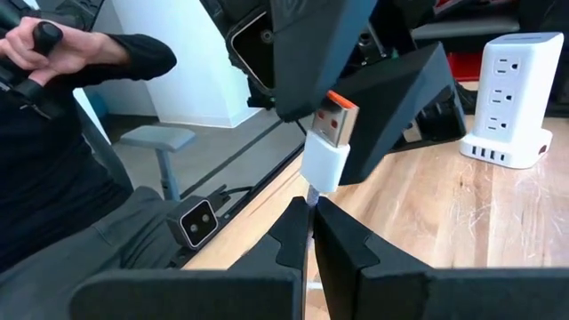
Query: how long is the white USB charger seen at [507, 141] actually, not in the image
In cm, please. Reply in plain English.
Result: The physical length of the white USB charger seen at [507, 141] comes to roughly 15.6 cm.
Query: The white USB plug seen at [326, 145] width, in cm? Reply in plain English.
Result: The white USB plug seen at [326, 145] has a width of 1.4 cm.
Query: Tell me the distance from the camera to the white USB charger seen at [507, 141]. In cm, please. Reply in plain English.
Result: Seen from the camera, the white USB charger seen at [507, 141] lies at a depth of 35.3 cm.
Query: Based on this photo, what's the distance between the white USB plug seen at [326, 145] and the white USB charger seen at [507, 141], in cm? Reply in plain English.
Result: distance from the white USB plug seen at [326, 145] to the white USB charger seen at [507, 141] is roughly 37.7 cm
